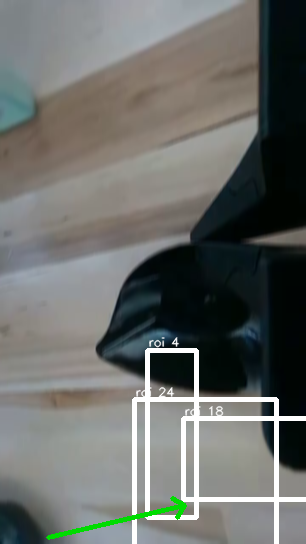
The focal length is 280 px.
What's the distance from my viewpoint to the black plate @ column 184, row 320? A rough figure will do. 5 inches
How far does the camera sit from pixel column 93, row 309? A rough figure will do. 7 inches
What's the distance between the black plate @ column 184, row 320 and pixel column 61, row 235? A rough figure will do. 4 inches
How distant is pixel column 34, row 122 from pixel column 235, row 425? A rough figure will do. 8 inches
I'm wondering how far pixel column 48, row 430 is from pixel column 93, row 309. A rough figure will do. 4 inches
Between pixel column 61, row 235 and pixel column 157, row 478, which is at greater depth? pixel column 157, row 478
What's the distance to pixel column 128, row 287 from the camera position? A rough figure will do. 5 inches
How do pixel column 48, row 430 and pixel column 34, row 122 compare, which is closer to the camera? pixel column 34, row 122
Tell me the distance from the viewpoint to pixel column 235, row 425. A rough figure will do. 6 inches
